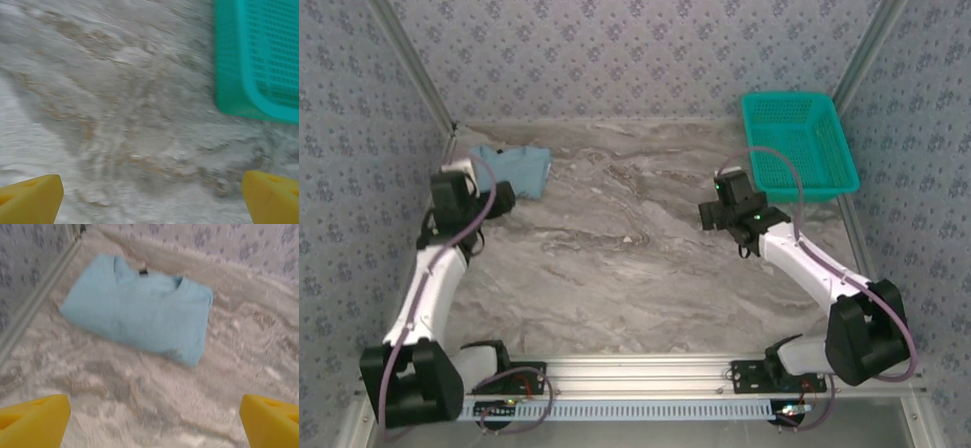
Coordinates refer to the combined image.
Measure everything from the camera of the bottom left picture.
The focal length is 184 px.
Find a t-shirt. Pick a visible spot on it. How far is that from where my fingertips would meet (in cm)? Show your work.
Where the fingertips would meet: pixel (154, 405), depth ≈ 9.3 cm
T-shirt: pixel (140, 310), depth ≈ 29.7 cm
Forward = object depth − fingertip depth = 29.7 − 9.3 = 20.4 cm
Right of the fingertips ≈ -2.0 cm
Down from the fingertips ≈ -7.7 cm
Total distance = √(forward² + right² + down²) = √(20.4² + (-2.0)² + (-7.7)²) = 21.9 cm
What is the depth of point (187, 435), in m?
0.26
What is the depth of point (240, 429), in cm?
27.8
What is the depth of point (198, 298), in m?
0.34
